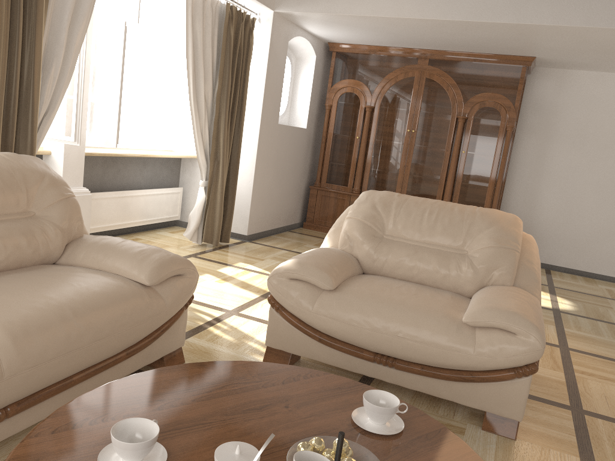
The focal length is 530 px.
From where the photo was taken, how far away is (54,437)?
1.25 m

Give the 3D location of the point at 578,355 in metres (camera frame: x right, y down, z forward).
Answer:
(1.77, 0.82, 3.48)

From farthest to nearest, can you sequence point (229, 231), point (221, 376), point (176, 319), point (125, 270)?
point (229, 231) → point (176, 319) → point (125, 270) → point (221, 376)

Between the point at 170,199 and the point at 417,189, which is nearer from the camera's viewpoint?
the point at 170,199

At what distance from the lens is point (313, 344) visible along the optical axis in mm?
2626

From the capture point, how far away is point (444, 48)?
5.83 meters

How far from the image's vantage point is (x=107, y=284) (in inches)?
83.8

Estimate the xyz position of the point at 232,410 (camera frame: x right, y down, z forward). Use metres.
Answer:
(-0.21, 0.50, 1.47)

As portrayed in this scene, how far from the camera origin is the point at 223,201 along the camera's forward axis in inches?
196

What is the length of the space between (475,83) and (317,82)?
1.85m

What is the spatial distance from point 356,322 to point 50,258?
4.60 ft

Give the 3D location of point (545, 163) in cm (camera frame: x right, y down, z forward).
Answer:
(278, -78, 624)

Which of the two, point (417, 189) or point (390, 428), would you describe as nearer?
point (390, 428)

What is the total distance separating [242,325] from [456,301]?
1.28 metres

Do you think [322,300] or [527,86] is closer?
[322,300]

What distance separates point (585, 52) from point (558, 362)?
10.8ft

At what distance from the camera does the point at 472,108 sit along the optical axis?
594 centimetres

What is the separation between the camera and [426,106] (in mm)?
6131

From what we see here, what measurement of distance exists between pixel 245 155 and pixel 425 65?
92.8 inches

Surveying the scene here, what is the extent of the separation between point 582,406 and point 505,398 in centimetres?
71

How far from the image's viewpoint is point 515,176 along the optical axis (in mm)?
6375

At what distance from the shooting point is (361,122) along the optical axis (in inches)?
253

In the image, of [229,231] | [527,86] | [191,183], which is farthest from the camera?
[527,86]
